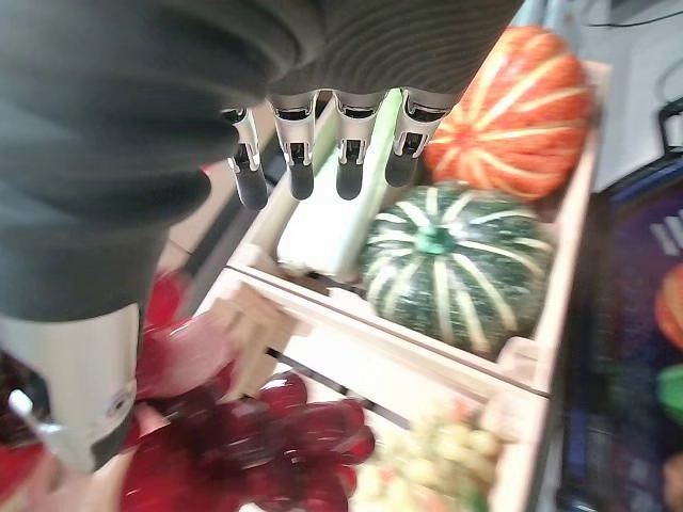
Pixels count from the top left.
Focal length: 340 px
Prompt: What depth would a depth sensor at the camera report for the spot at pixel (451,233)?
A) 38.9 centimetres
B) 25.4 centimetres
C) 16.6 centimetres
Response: A

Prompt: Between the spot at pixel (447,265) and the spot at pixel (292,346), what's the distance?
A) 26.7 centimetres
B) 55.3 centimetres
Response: A

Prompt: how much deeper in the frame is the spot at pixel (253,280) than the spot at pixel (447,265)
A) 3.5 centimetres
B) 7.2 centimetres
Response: B

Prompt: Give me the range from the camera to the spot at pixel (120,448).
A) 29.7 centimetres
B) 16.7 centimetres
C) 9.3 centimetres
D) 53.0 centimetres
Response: C

